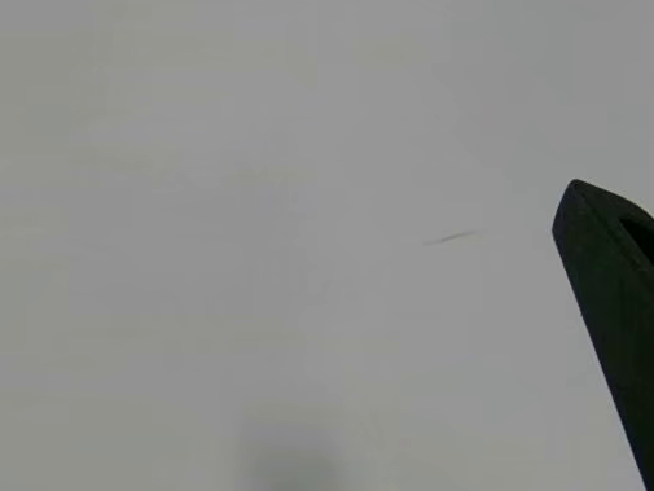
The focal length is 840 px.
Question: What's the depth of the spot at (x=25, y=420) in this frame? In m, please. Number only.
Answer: 0.203

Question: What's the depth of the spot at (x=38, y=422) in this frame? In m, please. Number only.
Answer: 0.203

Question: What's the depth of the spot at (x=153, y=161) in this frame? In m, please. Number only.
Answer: 0.288

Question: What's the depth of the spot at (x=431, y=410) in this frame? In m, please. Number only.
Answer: 0.235

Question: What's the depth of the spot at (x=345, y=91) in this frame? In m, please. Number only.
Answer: 0.343

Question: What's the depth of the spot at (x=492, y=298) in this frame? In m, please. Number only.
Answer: 0.271

